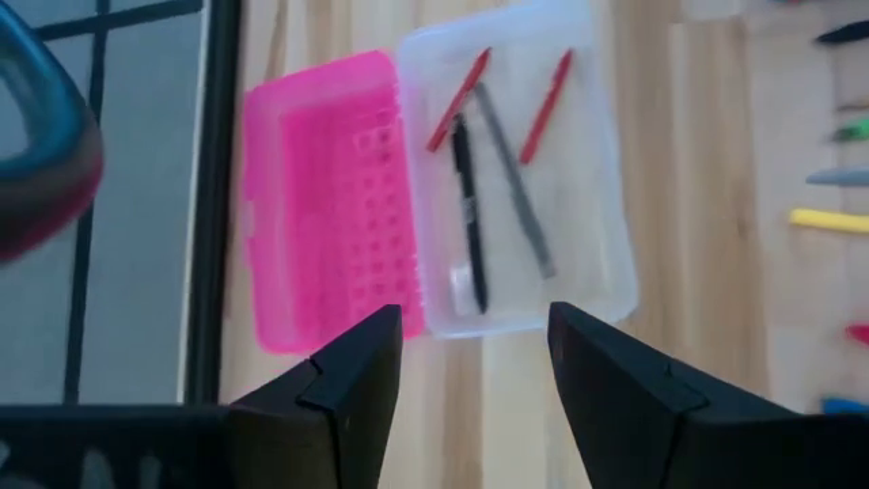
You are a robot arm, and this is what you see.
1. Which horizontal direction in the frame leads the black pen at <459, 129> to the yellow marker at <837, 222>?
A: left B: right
B
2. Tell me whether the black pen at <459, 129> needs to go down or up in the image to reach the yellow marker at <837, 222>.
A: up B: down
B
